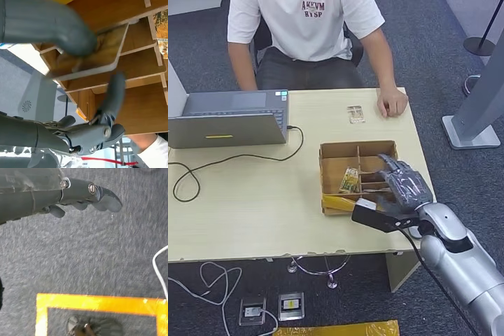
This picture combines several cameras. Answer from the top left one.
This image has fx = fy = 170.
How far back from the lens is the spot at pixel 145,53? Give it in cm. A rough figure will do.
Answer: 16 centimeters.
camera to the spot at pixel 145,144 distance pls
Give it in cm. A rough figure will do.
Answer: 63 centimeters.
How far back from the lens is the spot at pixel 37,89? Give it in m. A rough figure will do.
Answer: 1.27 meters.
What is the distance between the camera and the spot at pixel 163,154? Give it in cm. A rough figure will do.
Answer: 65 centimeters.
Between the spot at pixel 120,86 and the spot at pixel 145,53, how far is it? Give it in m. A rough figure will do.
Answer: 0.04 meters.
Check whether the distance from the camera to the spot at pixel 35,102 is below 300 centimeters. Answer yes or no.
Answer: Yes.
